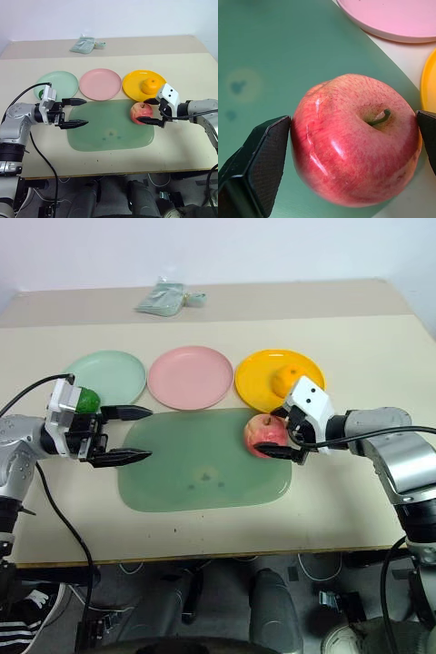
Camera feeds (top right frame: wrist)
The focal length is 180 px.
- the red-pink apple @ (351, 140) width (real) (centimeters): 7
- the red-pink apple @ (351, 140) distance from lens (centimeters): 8
